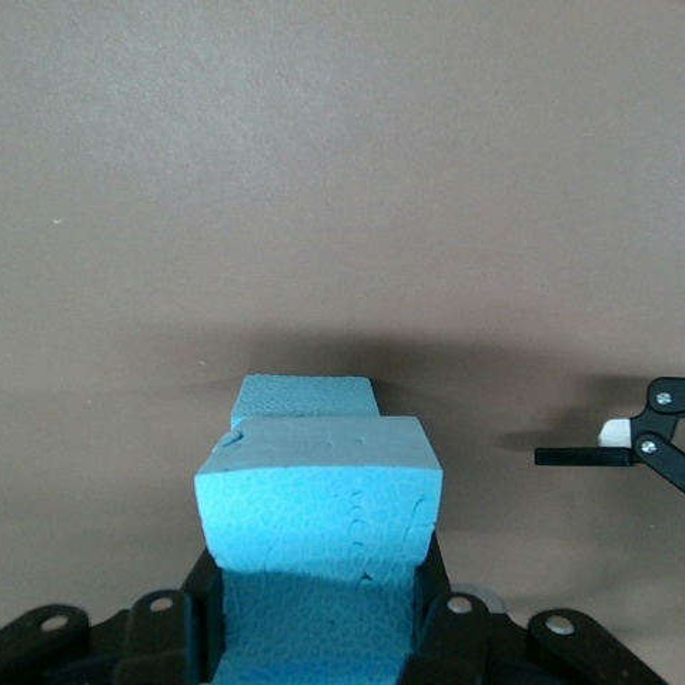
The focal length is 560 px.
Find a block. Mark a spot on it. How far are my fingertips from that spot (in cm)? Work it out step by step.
Where the fingertips would meet: pixel (325, 557), depth ≈ 16.4 cm
Block: pixel (267, 396), depth ≈ 22.6 cm
Ahead = object depth - fingertip depth = 22.6 - 16.4 = 6.2 cm
Right of the fingertips ≈ -2.7 cm
Down from the fingertips ≈ -4.3 cm
Straight-line distance = sqrt(ahead^2 + right^2 + down^2) = sqrt(6.2^2 + (-2.7)^2 + (-4.3)^2) = 8.0 cm
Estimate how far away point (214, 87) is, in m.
0.23
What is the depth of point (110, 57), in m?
0.23
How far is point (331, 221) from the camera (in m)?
0.25
